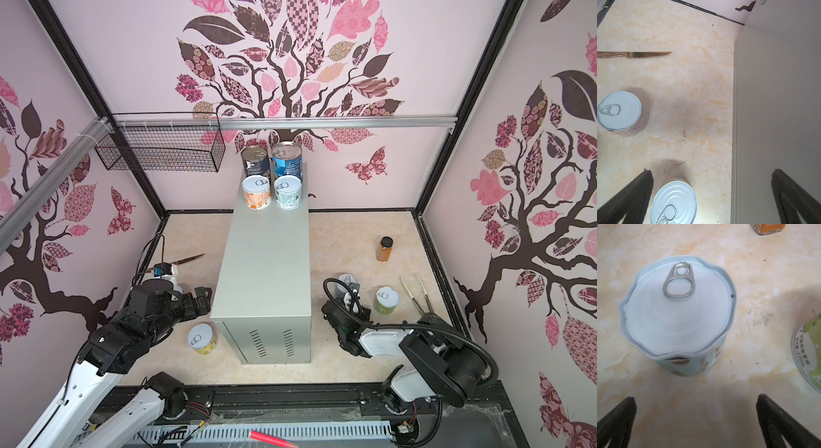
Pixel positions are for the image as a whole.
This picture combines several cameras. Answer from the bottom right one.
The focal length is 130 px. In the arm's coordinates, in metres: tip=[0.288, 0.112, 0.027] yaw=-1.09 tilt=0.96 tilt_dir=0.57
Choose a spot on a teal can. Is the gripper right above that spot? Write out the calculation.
Teal can: at (676, 315)
Where the gripper would land: (696, 401)
Error right in the picture ≈ -0.005 m
Error up in the picture ≈ 0.043 m
Picture right, in the arm's axes = (cos(yaw), sin(yaw)) = (cos(-1.09), sin(-1.09)) = (0.462, -0.887)
Picture up, in the arm's axes = (-sin(yaw), cos(yaw)) = (0.887, 0.462)
Move = error right × picture right + error up × picture up = -0.005 × (0.462, -0.887) + 0.043 × (0.887, 0.462) = (0.036, 0.024) m
Target = tip + move = (0.288, 0.112) + (0.036, 0.024) = (0.324, 0.136) m
Distance to move = √(0.036² + 0.024²) = 0.043 m
Lined up (within 0.02 m)? 0.043 ≥ 0.02, so no
